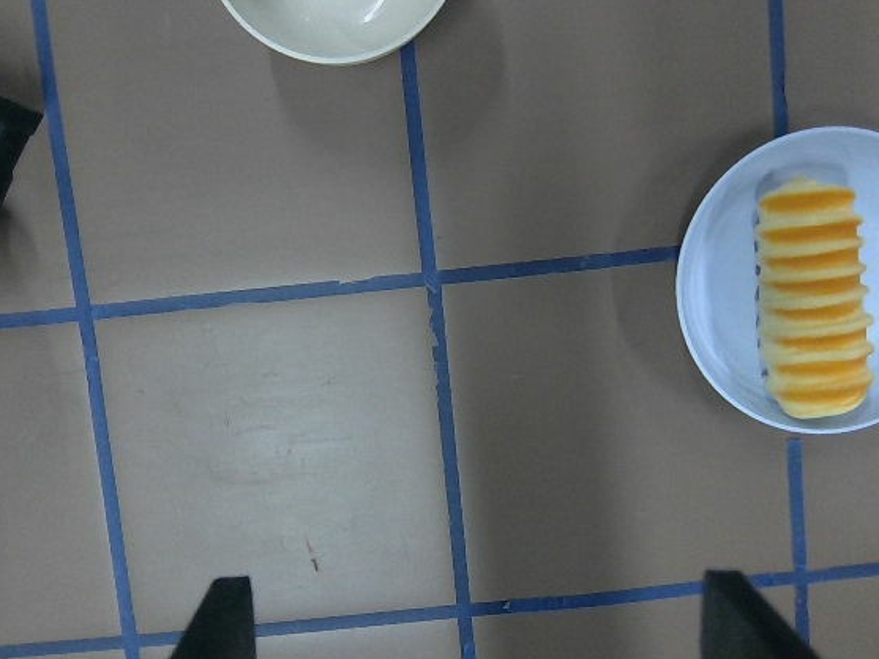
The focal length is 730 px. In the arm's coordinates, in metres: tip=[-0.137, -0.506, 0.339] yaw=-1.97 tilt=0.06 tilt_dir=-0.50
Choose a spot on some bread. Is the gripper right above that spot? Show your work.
Bread: at (816, 347)
Going straight down, the gripper lands at: (435, 380)
Gap right in the picture ≈ 0.239 m
Gap up in the picture ≈ 0.023 m
Picture right, in the arm's axes = (cos(yaw), sin(yaw)) = (cos(-1.97), sin(-1.97)) = (-0.389, -0.921)
Picture up, in the arm's axes = (-sin(yaw), cos(yaw)) = (0.921, -0.389)
Move = gap right * picture right + gap up * picture up = 0.239 * (-0.389, -0.921) + 0.023 * (0.921, -0.389) = (-0.072, -0.229) m
Target = tip + move = (-0.137, -0.506) + (-0.072, -0.229) = (-0.209, -0.735) m
Length of the move = sqrt((-0.072)^2 + (-0.229)^2) = 0.240 m
Lined up (within 0.02 m)? 0.240 >= 0.02, so no
